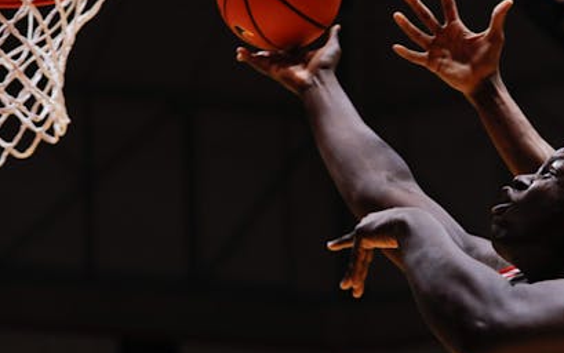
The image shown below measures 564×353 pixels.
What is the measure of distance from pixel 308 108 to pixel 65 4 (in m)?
1.11

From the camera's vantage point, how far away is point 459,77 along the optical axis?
12.7 feet

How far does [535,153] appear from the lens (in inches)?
152

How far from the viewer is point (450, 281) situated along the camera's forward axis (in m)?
2.71

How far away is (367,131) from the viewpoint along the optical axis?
3.79 metres

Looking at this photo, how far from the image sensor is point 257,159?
13.6 meters

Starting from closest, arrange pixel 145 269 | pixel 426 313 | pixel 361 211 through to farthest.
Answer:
pixel 426 313 < pixel 361 211 < pixel 145 269

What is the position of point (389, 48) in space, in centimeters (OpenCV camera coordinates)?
(95, -113, 1336)

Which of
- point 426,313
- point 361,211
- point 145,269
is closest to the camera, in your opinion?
point 426,313

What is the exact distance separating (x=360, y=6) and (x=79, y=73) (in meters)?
2.49

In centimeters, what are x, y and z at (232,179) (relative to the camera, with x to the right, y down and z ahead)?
(-44, 3, 1351)

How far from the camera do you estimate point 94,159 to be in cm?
1319

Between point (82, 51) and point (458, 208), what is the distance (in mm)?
3557

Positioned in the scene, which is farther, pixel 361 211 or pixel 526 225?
pixel 361 211

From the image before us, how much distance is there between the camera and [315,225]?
1367 cm

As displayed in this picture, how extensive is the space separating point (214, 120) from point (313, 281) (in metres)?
1.69

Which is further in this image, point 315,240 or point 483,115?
point 315,240

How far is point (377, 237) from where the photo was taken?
2.89 meters

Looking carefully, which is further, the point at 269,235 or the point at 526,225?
the point at 269,235

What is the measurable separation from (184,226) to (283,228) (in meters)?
0.91

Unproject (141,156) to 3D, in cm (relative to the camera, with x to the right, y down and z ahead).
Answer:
(-123, -17, 1335)

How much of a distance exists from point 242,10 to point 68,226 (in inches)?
360

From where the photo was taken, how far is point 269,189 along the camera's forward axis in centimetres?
1359
